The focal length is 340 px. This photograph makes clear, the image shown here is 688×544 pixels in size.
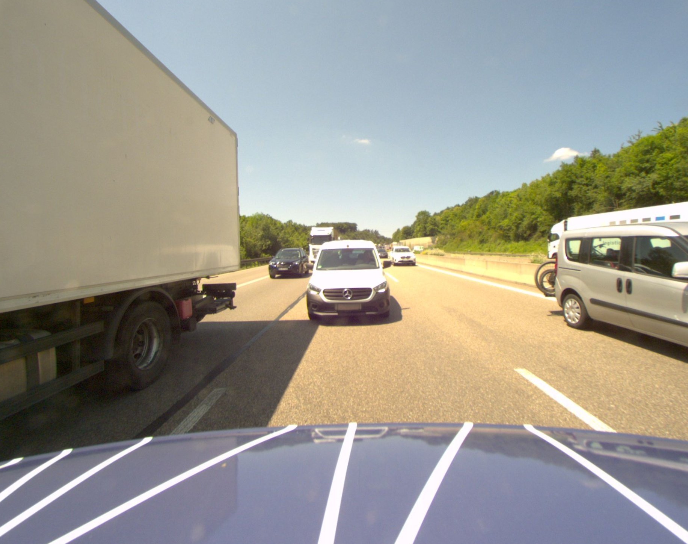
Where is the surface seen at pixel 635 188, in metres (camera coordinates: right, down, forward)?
(34.70, -9.95, 39.06)

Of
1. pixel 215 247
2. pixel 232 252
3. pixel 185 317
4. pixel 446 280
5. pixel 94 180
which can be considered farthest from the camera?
pixel 446 280

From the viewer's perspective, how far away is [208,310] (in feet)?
21.6

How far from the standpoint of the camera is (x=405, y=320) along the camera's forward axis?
7.88 m

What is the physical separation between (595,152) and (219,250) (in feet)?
255

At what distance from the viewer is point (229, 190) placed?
21.3ft

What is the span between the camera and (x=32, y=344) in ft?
11.6

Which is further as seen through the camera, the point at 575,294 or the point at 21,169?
the point at 575,294

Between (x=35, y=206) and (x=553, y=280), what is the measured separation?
762 centimetres

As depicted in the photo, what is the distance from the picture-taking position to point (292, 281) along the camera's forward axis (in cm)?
1815

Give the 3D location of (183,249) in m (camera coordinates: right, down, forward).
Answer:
(-2.23, -0.32, 4.82)

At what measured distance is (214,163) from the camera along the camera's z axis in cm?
593

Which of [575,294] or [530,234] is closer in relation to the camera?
[575,294]

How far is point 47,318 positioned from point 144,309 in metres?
1.71

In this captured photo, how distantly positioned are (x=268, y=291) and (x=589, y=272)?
11.0m

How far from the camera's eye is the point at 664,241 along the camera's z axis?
4.52m

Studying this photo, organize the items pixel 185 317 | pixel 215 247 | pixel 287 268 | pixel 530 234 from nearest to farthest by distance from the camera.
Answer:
1. pixel 185 317
2. pixel 215 247
3. pixel 287 268
4. pixel 530 234

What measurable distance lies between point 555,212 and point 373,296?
65.2 m

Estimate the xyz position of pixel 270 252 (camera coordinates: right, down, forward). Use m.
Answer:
(-13.83, -3.91, 65.38)

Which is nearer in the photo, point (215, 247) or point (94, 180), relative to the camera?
point (94, 180)

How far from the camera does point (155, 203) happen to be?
418cm

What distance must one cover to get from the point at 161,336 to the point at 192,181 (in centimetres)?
225

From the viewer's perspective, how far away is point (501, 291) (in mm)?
12121
